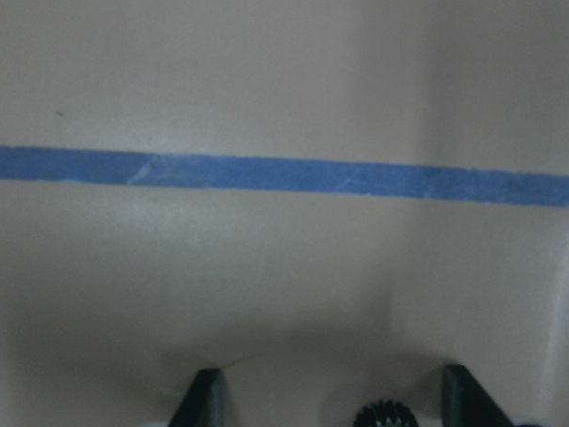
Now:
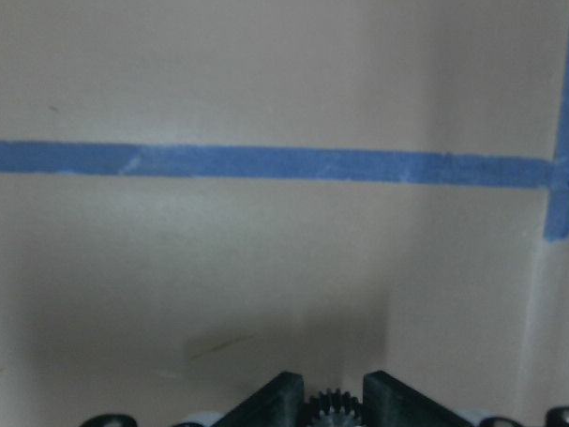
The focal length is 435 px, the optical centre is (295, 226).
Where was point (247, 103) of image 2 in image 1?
[264, 112]
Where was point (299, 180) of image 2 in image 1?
[317, 194]
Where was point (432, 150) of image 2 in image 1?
[457, 165]
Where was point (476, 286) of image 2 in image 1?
[498, 307]
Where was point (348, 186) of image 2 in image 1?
[368, 201]
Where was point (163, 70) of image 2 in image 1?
[176, 75]
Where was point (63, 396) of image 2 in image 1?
[64, 413]
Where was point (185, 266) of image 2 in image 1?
[194, 281]
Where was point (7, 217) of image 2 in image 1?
[8, 226]
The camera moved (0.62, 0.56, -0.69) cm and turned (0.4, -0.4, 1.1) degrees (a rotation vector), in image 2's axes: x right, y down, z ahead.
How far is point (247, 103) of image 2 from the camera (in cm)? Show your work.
Same point in image 1: (264, 112)
Lens distortion: small
Corrected for the turn = (264, 112) rotated by (-0.4, 0.4, -1.1) degrees = (265, 116)
Disparity in x = 265 − 247 = 18 px
Pixels from centre = 265 − 295 = -30 px
Depth = (focal length × move right − pixels from centre × move ahead) ÷ disparity = (435 × 0.62 − (-30) × (-0.69)) ÷ 18 = (269.7 − 20.7) ÷ 18 = 249 ÷ 18 = 13.8 cm
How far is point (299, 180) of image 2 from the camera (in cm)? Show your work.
Same point in image 1: (317, 194)
Lens distortion: small
Corrected for the turn = (317, 194) rotated by (-0.4, 0.4, -1.1) degrees = (319, 197)
Disparity in x = 319 − 299 = 20 px
Pixels from centre = 319 − 295 = 24 px
Depth = (focal length × move right − pixels from centre × move ahead) ÷ disparity = (435 × 0.62 − 24 × (-0.69)) ÷ 20 = (269.7 − (-16.56)) ÷ 20 = 286.26 ÷ 20 = 14.3 cm
